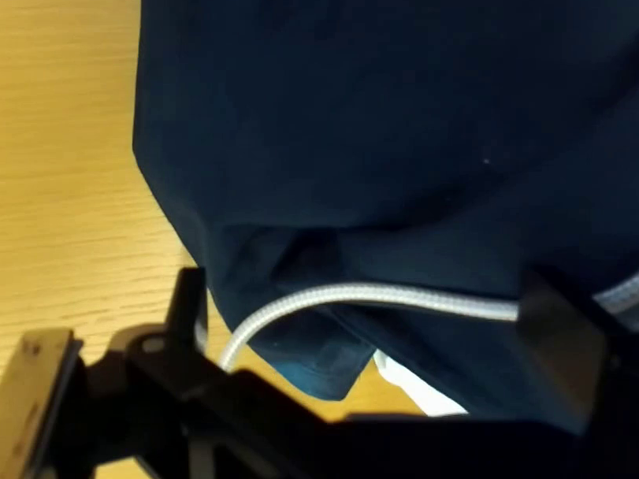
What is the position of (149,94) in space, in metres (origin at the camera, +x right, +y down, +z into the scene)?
(-0.076, -0.065, 0.250)

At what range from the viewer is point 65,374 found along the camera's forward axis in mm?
100

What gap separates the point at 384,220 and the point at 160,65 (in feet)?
0.410

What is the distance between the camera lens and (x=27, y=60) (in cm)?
24.5

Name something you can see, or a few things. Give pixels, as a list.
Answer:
- white braided cord [389,294]

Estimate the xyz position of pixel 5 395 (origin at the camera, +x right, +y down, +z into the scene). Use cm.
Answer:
(-5.3, 2.7, 9.4)

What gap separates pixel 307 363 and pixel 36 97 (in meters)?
0.181

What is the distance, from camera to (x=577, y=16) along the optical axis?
5.59 inches

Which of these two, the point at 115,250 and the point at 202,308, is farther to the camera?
the point at 115,250

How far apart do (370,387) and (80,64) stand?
232 millimetres

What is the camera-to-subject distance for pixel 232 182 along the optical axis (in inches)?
8.60

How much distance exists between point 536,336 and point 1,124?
0.232 metres

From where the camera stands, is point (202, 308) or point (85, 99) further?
point (85, 99)

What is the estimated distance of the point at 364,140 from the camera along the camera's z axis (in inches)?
7.34

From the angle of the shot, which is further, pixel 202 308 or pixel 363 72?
pixel 363 72

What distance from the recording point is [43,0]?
0.241 m

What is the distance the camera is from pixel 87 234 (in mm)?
270

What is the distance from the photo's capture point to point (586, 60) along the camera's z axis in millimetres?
143
